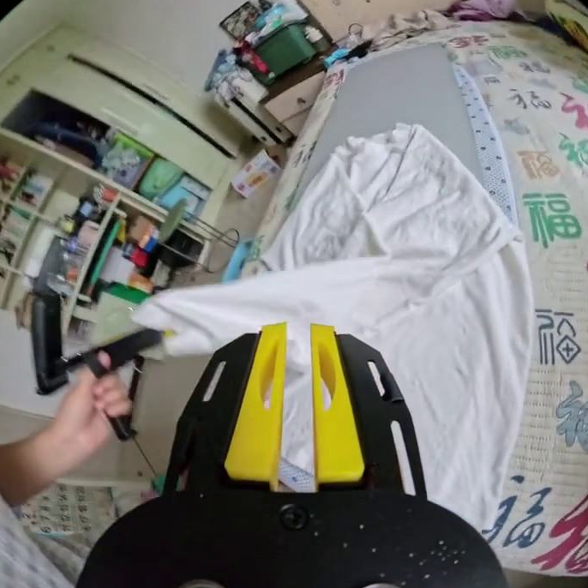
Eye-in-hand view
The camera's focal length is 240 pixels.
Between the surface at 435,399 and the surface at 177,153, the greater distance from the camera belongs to the surface at 177,153.
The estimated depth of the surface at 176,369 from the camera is 172.0cm.
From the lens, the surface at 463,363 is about 25.1cm away.
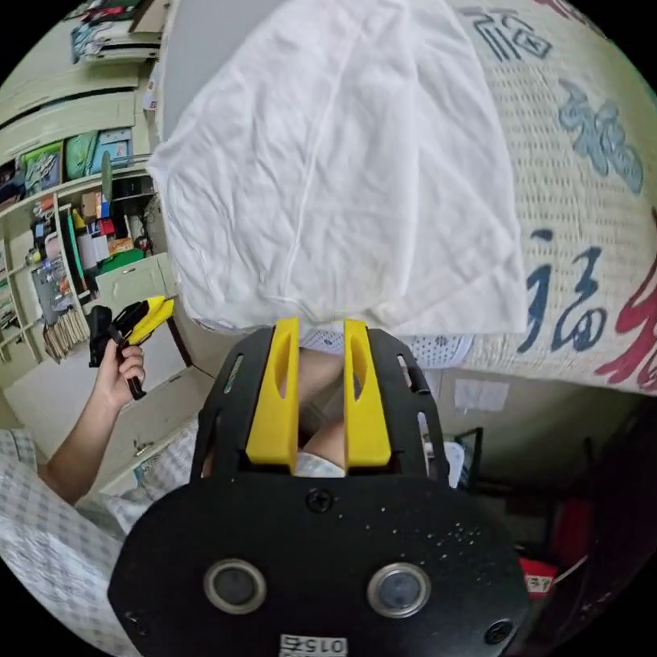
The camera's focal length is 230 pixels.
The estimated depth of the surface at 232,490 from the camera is 4.5cm.
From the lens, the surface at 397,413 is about 7.2cm away.
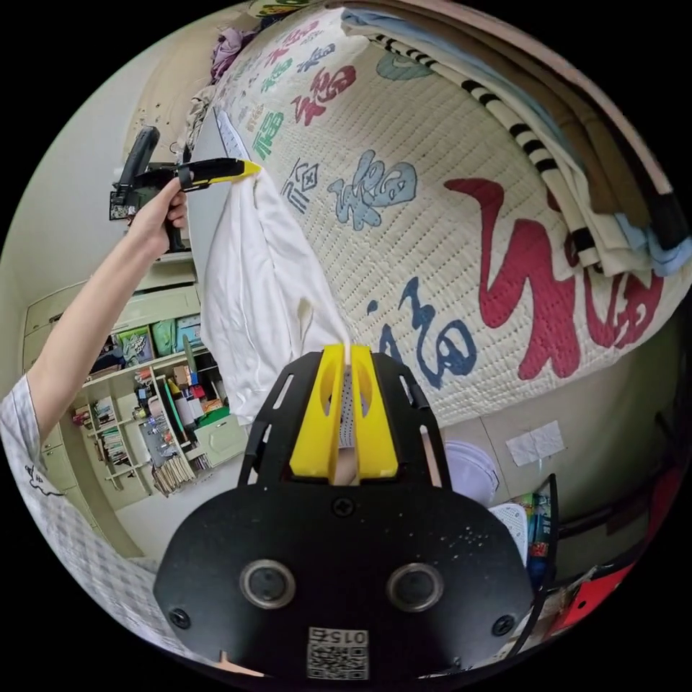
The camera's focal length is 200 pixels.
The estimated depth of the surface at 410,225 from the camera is 14.1cm.
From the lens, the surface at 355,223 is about 17.4cm away.
